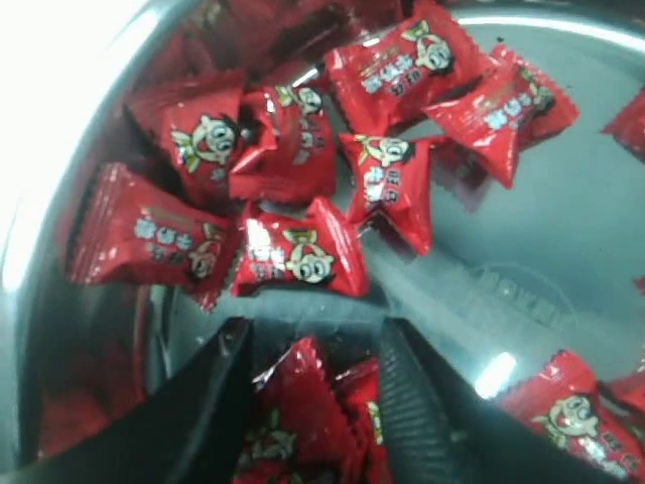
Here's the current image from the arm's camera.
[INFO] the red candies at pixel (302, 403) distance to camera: 11.5 cm
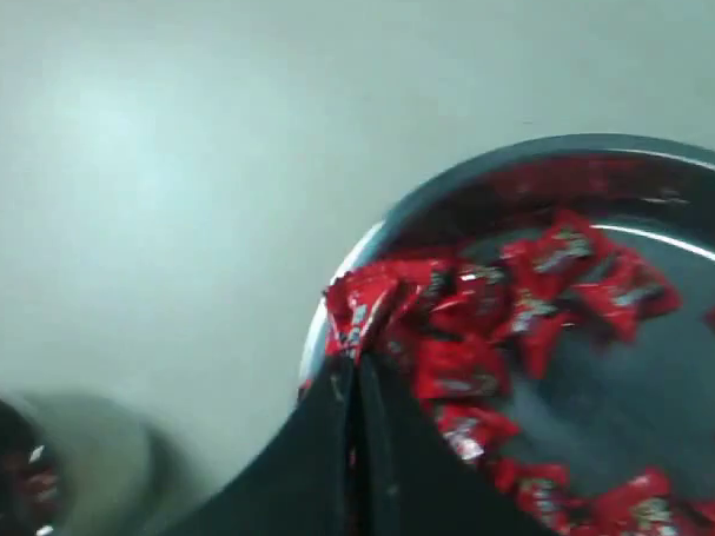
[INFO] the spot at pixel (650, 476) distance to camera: 22.0 cm
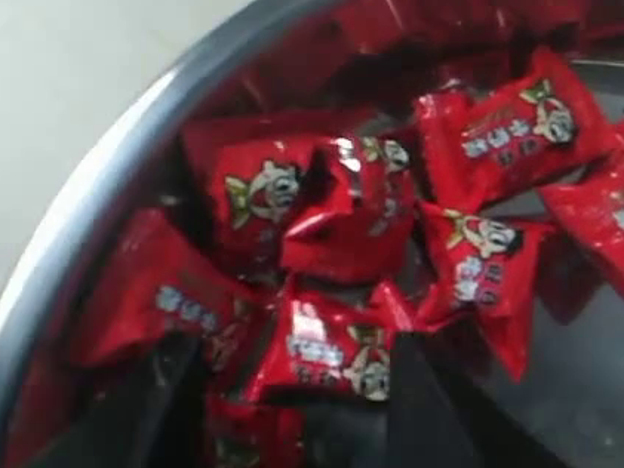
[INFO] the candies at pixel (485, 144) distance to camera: 15.5 cm
